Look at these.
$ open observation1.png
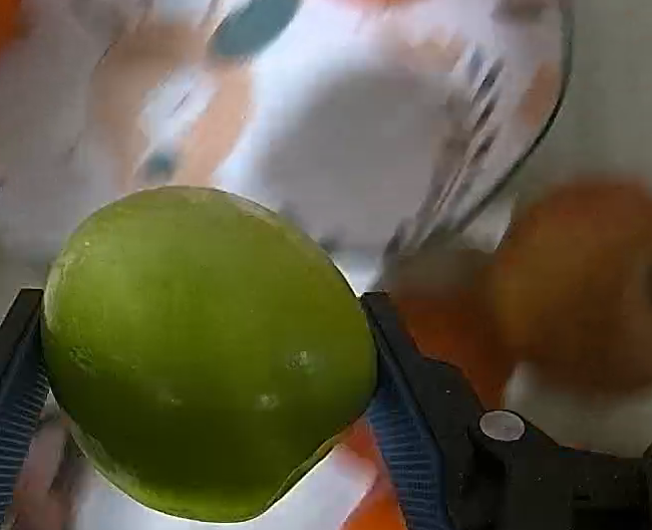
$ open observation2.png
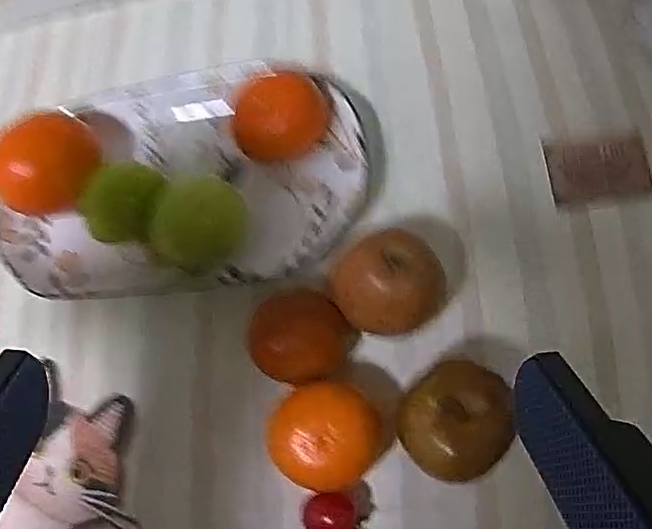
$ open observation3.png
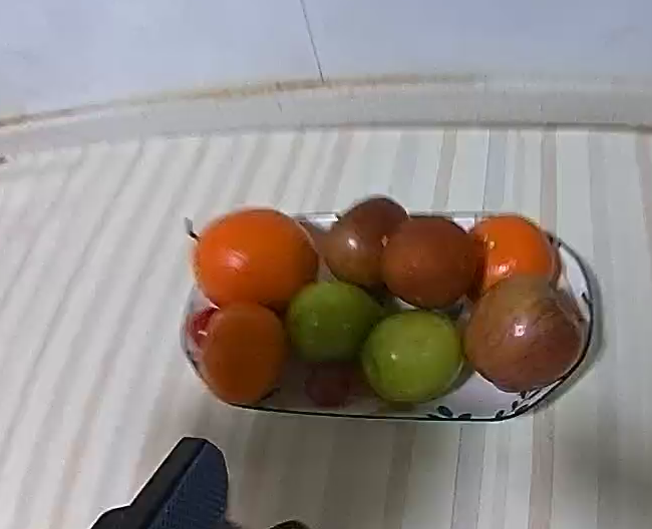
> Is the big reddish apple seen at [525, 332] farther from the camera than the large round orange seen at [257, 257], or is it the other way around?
The large round orange, by depth.
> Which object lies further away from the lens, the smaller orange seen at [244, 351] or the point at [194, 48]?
My answer is the point at [194, 48].
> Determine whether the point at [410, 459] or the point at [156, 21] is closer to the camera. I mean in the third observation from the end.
It's the point at [410, 459].
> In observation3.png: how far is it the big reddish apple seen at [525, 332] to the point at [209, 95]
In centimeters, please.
Roughly 39.3cm in a straight line.
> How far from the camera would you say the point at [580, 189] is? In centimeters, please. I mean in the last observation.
The camera is 45.3cm from the point at [580, 189].
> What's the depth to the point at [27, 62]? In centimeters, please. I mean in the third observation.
I'd estimate 58.5cm.
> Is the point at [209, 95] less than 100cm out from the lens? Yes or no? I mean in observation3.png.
Yes.
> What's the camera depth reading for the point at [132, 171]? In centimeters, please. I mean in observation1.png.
About 20.1cm from the camera.
